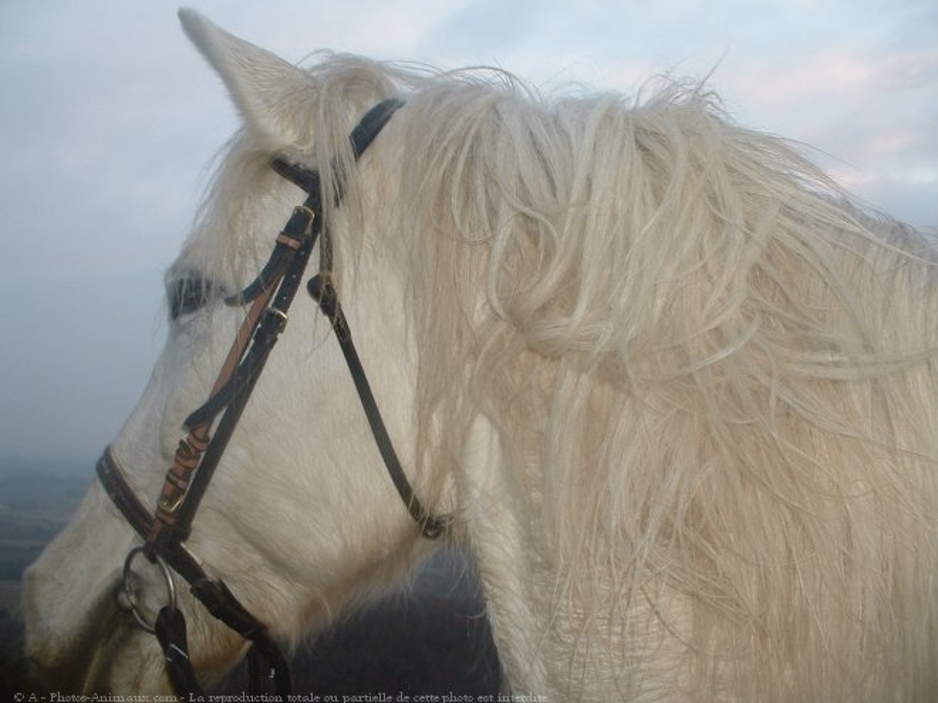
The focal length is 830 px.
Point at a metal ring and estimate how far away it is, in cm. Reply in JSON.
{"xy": [131, 590], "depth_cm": 72.7}
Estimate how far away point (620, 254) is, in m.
0.565
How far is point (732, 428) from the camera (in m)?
0.555
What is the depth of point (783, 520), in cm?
54.7
